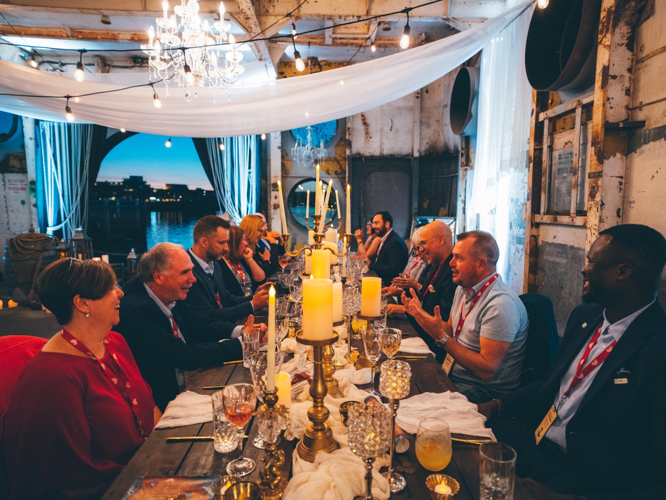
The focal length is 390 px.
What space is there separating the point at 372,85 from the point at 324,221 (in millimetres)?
1825

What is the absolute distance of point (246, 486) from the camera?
3.57 feet

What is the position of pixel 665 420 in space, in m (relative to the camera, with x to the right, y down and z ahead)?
(1.08, 0.55, 1.24)

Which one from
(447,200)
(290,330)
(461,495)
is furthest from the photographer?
(447,200)

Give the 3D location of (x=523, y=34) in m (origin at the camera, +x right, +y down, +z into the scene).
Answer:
(1.85, -2.08, 3.71)

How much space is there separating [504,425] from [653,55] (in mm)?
2187

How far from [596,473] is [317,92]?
11.8ft

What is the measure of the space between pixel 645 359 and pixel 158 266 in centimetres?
227

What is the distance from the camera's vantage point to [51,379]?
1.37m

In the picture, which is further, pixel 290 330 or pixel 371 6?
pixel 371 6

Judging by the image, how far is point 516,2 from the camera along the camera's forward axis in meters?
4.83

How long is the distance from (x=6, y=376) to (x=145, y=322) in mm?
603

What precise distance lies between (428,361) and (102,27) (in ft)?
23.9

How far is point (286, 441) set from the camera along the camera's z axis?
136 cm

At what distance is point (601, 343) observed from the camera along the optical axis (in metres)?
1.67

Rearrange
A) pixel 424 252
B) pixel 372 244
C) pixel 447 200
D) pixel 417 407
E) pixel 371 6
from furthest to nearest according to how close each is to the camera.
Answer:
1. pixel 447 200
2. pixel 372 244
3. pixel 371 6
4. pixel 424 252
5. pixel 417 407

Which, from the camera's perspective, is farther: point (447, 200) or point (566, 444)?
point (447, 200)

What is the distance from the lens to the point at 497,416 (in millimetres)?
1968

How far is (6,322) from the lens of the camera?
5671 mm

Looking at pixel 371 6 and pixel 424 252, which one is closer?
pixel 424 252

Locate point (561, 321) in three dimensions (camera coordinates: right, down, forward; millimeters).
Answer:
(1890, 587, 3161)

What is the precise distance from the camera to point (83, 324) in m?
1.56

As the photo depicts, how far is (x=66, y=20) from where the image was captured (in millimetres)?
6105
